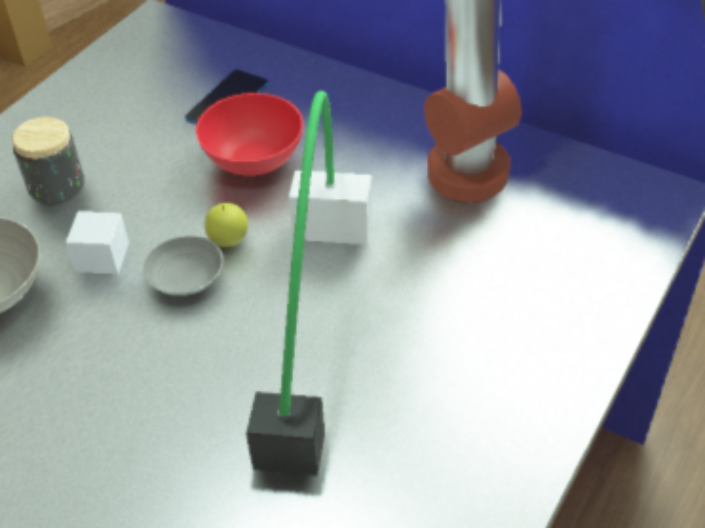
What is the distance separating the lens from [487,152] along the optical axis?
1497mm

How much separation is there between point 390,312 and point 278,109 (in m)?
0.43

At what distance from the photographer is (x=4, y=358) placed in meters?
1.35

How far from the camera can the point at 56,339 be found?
4.496 ft

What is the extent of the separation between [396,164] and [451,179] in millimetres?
117

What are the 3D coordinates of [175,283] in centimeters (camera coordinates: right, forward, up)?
(-25.0, 142.7, -2.8)

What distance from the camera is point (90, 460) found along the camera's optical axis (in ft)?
4.06

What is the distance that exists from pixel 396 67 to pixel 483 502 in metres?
0.88

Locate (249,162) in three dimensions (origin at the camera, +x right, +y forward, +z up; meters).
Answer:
(-0.154, 1.510, 0.152)

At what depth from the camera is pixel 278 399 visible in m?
1.19

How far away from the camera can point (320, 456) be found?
1218 mm

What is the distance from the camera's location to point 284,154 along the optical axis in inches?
60.22

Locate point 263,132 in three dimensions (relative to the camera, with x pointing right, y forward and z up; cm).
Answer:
(-14.5, 163.8, 21.4)

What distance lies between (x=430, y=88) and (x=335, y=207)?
457 millimetres

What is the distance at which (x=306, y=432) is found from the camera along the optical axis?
116.1 centimetres

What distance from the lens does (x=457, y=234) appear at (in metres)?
1.48
